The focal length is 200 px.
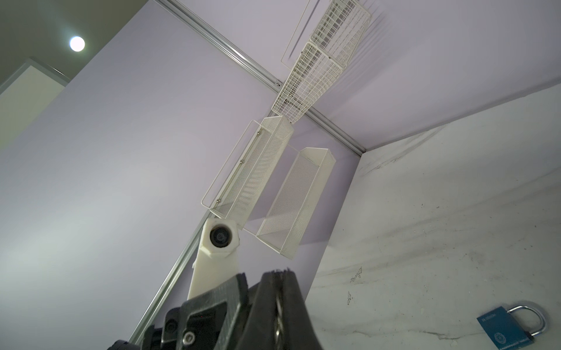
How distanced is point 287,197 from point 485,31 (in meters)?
0.568

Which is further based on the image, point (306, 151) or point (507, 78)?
point (306, 151)

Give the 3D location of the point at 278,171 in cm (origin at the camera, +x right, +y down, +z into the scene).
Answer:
(0.6, 0.6, 70.8)

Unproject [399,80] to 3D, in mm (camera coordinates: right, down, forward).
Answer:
(319, -218, 512)

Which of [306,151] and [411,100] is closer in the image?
[411,100]

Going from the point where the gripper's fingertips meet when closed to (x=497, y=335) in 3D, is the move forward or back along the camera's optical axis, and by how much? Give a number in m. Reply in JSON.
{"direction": "forward", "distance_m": 0.152}

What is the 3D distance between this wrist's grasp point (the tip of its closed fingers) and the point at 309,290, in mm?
635

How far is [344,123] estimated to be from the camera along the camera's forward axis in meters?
0.759

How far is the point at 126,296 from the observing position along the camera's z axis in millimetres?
534

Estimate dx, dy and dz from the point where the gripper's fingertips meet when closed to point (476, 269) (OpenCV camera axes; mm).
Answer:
(313, 96, 213)

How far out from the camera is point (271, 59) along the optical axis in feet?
2.214

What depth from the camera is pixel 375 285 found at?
44.2cm

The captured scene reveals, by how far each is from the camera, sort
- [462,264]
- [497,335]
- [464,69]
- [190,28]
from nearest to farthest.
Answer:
[497,335] → [462,264] → [464,69] → [190,28]

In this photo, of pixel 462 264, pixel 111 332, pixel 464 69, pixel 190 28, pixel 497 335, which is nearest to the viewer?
pixel 497 335

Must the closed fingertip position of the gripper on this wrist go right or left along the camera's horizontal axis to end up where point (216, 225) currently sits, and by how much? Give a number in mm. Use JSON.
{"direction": "left", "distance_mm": 62}

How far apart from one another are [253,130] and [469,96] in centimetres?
58.8

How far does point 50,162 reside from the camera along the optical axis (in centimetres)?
53.6

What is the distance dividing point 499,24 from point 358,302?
0.573 meters

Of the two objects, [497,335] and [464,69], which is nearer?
[497,335]

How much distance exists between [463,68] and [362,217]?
40.5 centimetres

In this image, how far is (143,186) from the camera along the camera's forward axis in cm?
58.9

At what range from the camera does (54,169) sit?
0.536 meters

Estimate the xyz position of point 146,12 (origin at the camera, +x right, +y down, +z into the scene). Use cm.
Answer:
(-45.0, -50.8, 67.6)

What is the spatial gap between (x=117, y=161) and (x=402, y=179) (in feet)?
2.678

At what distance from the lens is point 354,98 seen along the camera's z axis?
0.636 m

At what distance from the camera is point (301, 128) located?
777 millimetres

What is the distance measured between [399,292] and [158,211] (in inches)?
25.15
